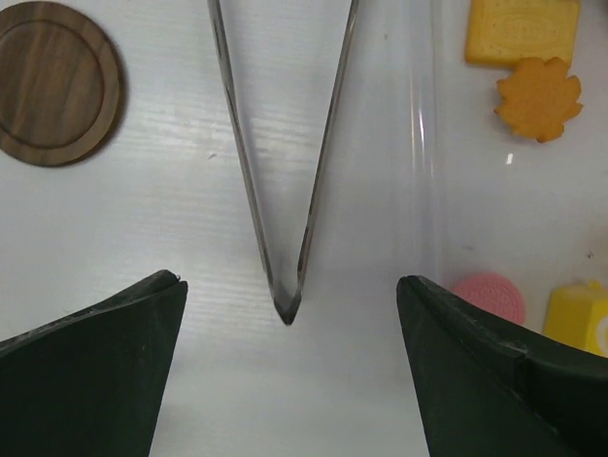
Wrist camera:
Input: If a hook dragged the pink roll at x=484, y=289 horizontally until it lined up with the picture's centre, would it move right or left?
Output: left
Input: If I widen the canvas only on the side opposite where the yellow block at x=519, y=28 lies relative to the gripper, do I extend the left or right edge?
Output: left
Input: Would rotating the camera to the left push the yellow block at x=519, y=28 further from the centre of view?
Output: yes
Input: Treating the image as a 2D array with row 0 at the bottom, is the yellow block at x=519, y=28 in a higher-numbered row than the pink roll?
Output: yes
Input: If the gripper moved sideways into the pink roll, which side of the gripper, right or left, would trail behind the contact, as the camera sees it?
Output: left
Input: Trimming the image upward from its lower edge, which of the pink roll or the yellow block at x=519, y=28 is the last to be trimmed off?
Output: the yellow block
